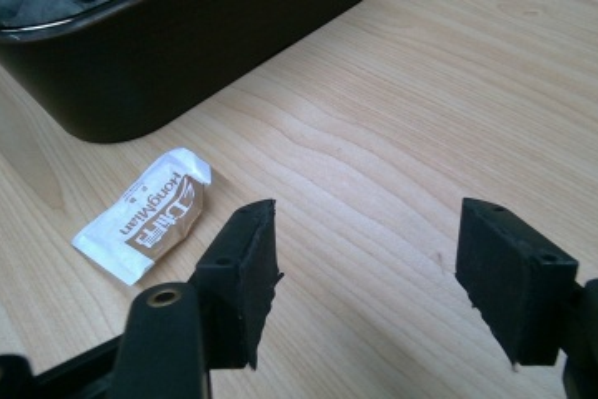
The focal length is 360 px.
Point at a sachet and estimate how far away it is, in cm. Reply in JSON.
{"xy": [143, 215], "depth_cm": 16.8}
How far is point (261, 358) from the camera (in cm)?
13.8
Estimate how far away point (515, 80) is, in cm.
21.4
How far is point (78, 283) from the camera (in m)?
0.159
